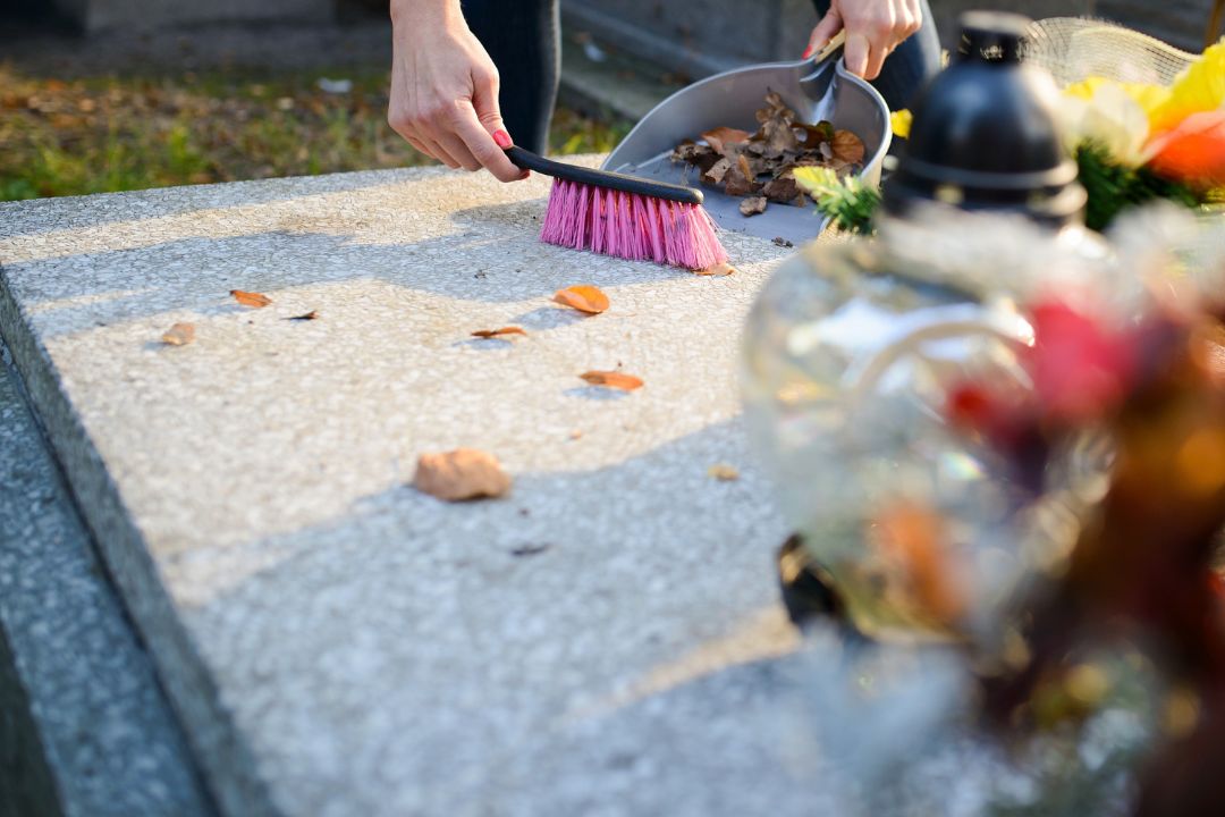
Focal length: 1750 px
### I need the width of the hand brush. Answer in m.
0.06 meters

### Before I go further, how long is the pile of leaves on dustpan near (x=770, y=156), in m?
0.14 meters

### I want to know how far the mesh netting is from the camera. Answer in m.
1.02 meters

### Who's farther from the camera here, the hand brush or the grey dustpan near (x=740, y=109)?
The grey dustpan

